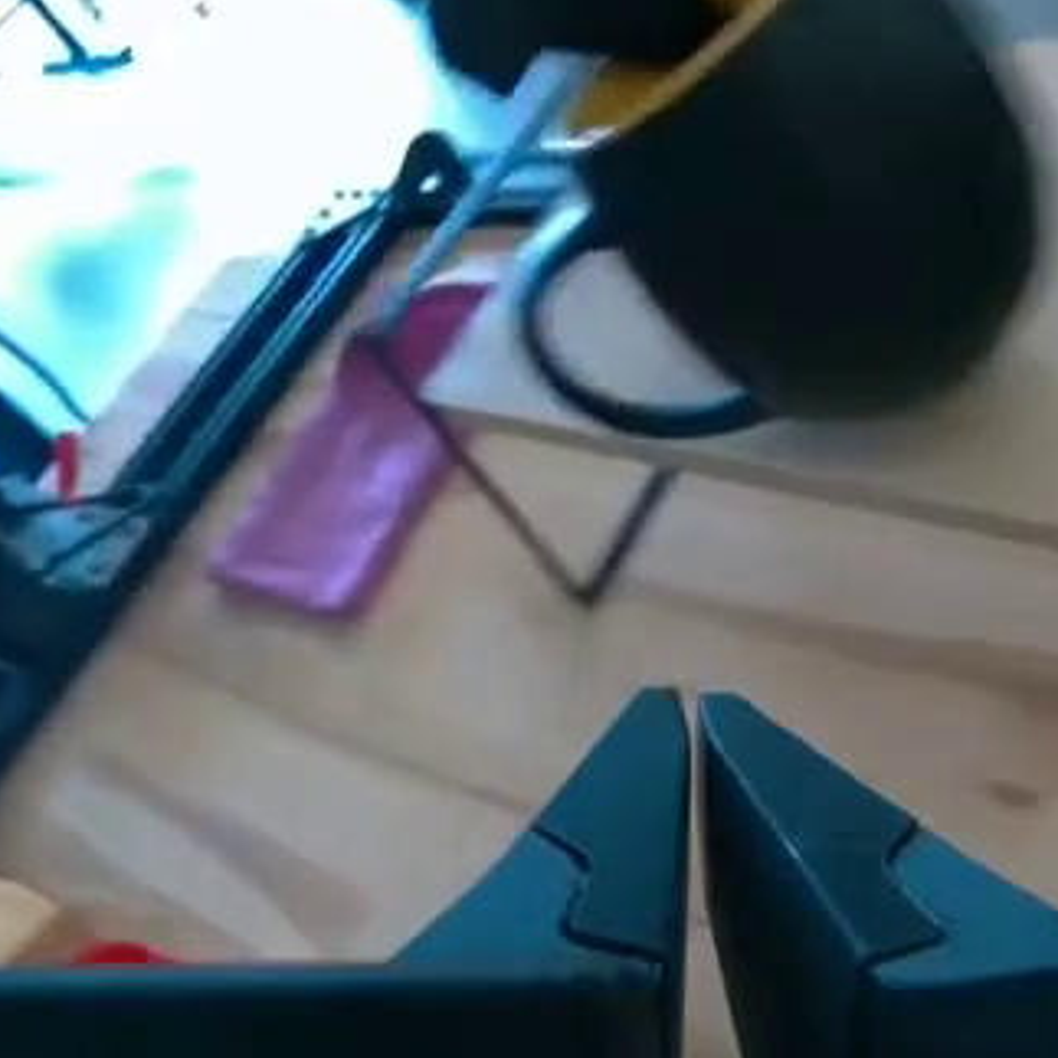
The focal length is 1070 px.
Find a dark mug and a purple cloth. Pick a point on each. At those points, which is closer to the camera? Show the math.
Dark mug: at (804, 168), depth: about 22.3 cm
Purple cloth: at (309, 551), depth: about 59.3 cm
Compare the depths: 22.3 < 59.3
Closer to the camera: dark mug
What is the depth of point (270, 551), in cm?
60.6
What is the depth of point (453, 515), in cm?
57.5
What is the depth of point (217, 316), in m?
0.786
